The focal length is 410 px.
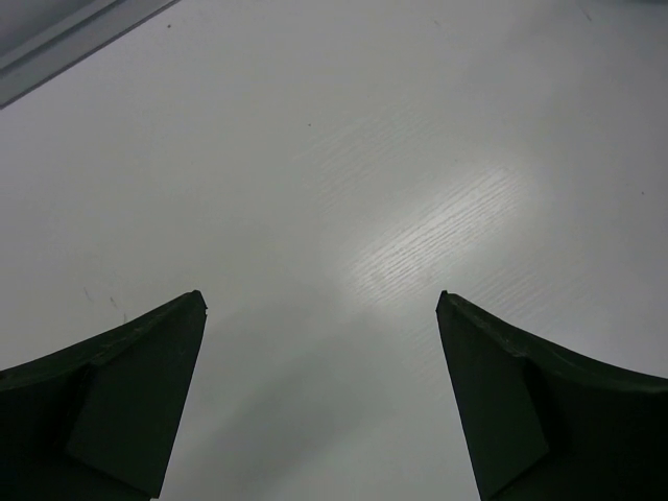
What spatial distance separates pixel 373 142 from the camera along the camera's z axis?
34.2 cm

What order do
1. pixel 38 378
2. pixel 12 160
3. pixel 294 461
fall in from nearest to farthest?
pixel 38 378
pixel 294 461
pixel 12 160

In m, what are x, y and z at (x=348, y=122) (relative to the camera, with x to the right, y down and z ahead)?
(0.009, -0.108, 0.344)

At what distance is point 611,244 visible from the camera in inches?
13.07

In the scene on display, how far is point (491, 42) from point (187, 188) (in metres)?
0.29

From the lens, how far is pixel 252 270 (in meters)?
0.33

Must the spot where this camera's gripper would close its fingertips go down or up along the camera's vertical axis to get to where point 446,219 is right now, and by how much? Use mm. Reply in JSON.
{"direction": "up", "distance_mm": 44}

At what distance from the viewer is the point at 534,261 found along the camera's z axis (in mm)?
330

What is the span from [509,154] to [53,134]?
1.261 ft

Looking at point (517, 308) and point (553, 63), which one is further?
point (553, 63)

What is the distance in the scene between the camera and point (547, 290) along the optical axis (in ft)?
1.07

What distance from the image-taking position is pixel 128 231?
33.2cm

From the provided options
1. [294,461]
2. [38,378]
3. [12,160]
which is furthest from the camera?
[12,160]

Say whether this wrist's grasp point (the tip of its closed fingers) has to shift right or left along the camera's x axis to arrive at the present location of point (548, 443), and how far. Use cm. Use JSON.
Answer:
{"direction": "right", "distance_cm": 4.5}

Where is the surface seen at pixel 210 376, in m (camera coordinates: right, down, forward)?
(-0.100, 0.098, 0.319)

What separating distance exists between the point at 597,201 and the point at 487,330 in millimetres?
298

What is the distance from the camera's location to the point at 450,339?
0.446 ft

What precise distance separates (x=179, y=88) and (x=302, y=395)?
10.82 inches

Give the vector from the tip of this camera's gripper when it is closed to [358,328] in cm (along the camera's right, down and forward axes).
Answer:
(2.3, 4.2, 17.4)

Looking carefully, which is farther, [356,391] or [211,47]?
[211,47]

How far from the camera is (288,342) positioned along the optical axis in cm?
32.2

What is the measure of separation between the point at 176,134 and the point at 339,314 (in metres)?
0.20

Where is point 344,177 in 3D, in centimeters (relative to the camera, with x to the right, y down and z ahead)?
(0.6, -6.0, 33.8)

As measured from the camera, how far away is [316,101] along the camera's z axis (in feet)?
1.14

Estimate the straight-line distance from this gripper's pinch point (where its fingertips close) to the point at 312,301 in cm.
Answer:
17.9

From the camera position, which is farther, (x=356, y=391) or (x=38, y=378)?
(x=356, y=391)

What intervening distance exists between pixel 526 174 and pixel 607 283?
109 mm
